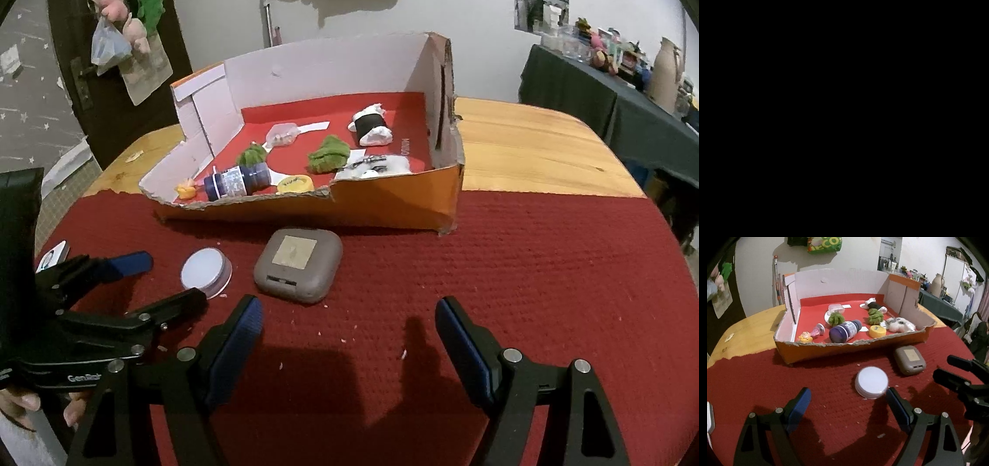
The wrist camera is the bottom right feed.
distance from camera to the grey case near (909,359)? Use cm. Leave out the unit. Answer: 15
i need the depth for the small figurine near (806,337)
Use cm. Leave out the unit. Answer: 15
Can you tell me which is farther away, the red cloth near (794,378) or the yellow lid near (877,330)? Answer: yellow lid
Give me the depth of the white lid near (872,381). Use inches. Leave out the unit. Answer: 5
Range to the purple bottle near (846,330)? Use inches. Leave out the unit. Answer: 6
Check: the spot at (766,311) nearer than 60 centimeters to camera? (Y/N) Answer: Y
